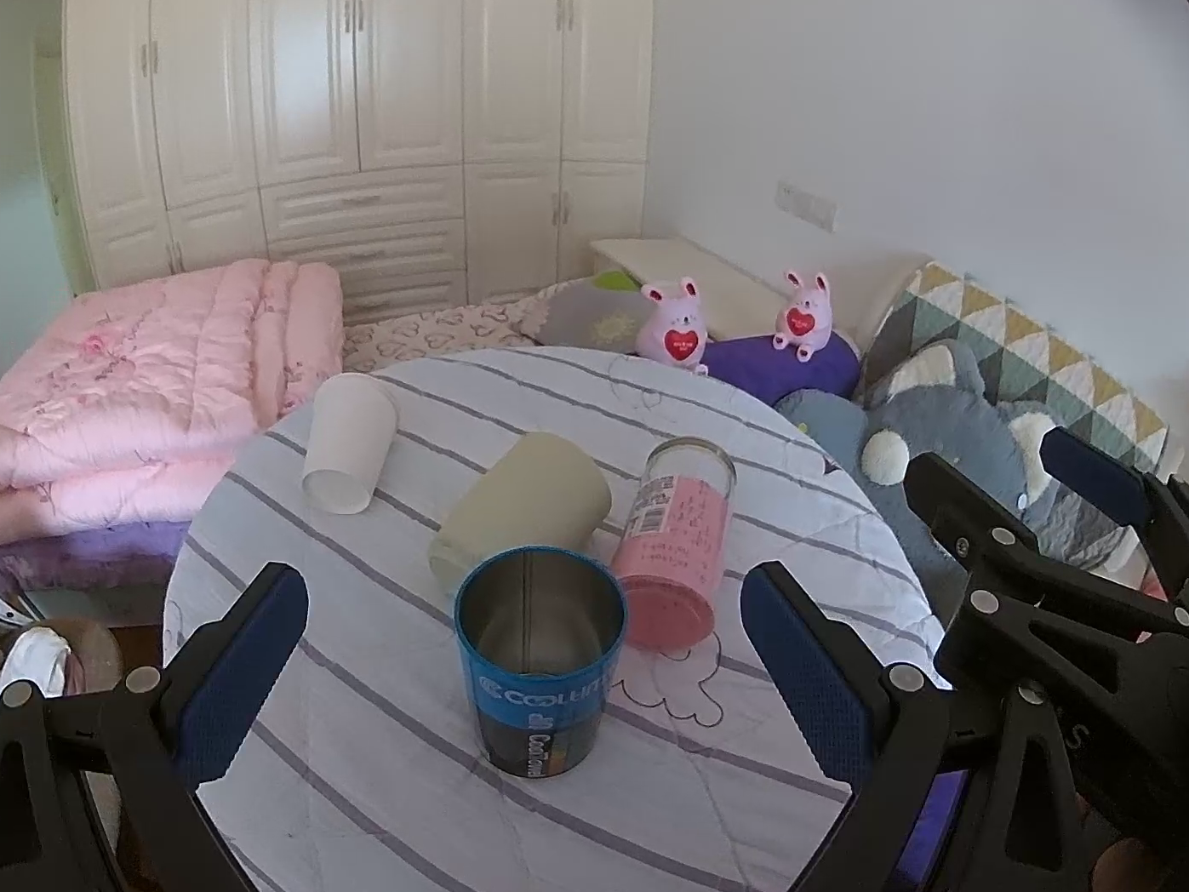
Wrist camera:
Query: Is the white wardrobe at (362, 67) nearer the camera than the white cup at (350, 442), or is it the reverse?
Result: The white cup
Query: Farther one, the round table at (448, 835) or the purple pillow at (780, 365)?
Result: The purple pillow
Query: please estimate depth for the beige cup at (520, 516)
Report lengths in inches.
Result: 11.6 in
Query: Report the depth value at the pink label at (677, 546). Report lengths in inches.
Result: 10.5 in
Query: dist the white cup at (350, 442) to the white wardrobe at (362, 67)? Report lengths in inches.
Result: 71.5 in
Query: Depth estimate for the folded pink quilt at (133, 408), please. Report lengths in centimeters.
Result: 74.2 cm
